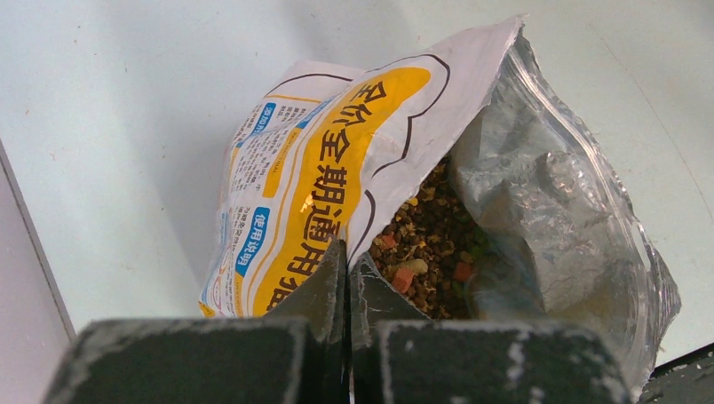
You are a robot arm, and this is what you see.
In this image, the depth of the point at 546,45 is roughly 41.6 centimeters.
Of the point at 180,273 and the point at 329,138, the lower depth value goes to the point at 329,138.
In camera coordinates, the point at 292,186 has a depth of 17.7 centimeters.
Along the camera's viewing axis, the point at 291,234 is 17.1 centimeters out.
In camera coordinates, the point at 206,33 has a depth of 43.3 centimeters.
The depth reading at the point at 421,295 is 28.7 centimeters.
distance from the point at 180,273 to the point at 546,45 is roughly 47.0 centimeters
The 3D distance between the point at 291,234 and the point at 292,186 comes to 2.3 centimeters.
